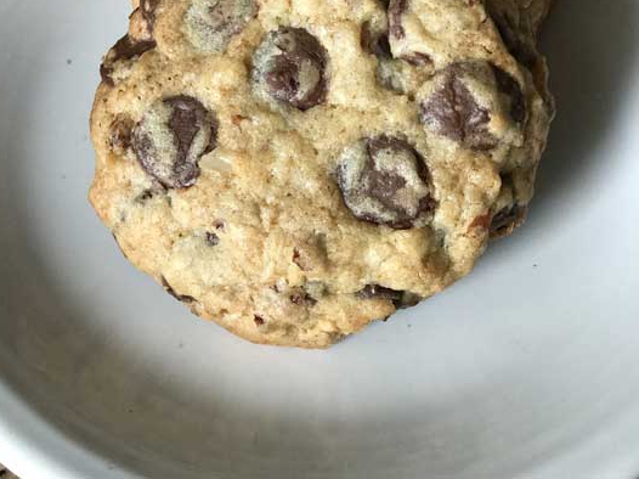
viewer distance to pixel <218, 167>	26 centimetres.
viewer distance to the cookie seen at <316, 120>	26 centimetres.
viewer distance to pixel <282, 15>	26 centimetres.
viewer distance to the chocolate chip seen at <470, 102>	26 centimetres.
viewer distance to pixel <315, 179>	26 centimetres.
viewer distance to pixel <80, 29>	32 centimetres.
